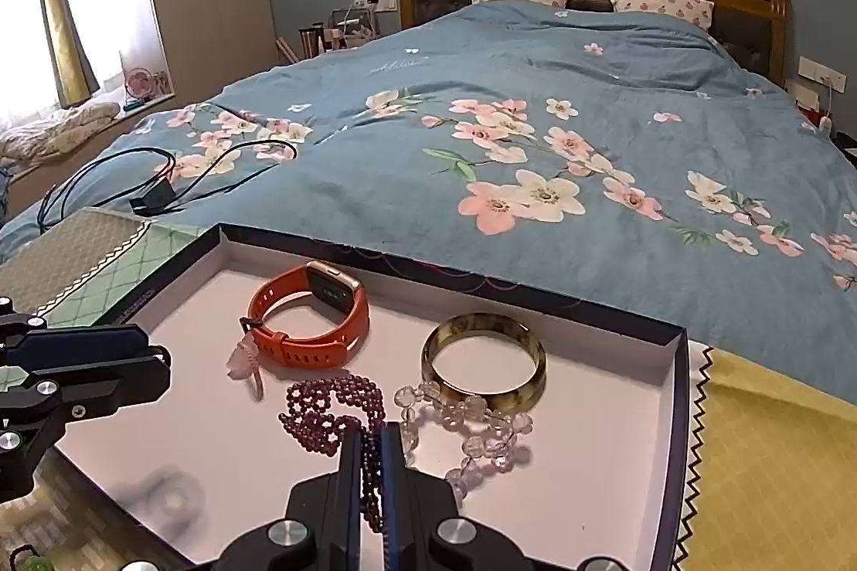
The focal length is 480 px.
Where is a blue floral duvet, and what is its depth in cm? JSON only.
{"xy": [601, 158], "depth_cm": 61.1}
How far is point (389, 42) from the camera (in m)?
1.397
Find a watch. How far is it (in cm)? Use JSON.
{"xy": [322, 280], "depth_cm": 26.8}
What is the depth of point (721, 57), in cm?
110.2
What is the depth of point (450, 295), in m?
0.254
